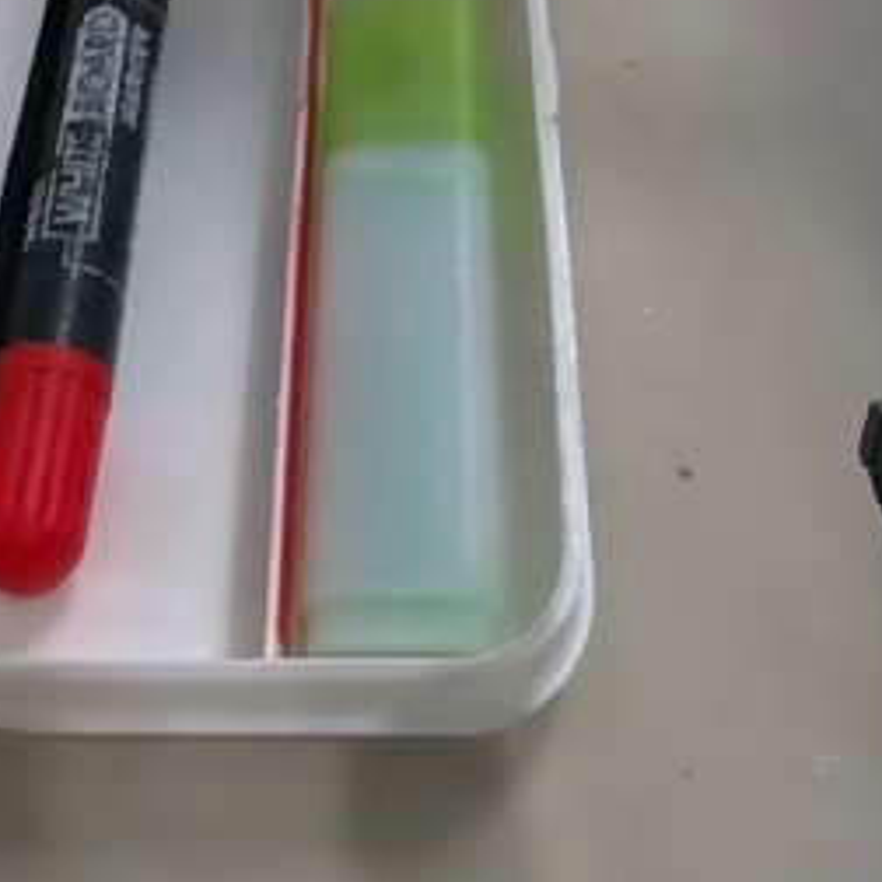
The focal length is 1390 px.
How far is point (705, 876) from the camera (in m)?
0.15
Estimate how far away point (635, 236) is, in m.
0.21
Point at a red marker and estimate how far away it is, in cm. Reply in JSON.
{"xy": [33, 495], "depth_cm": 17.9}
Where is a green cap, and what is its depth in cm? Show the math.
Location: (404, 57)
Endpoints: (327, 75), (488, 68)
Apparent size = √((488 − 327)² + (75 − 68)²) = 161 px
Physical size ≈ 2.6 cm
Depth = focal length × physical size / apparent size = 1390 × 2.6 / 161 = 22.4 cm
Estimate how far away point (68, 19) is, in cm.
22.9
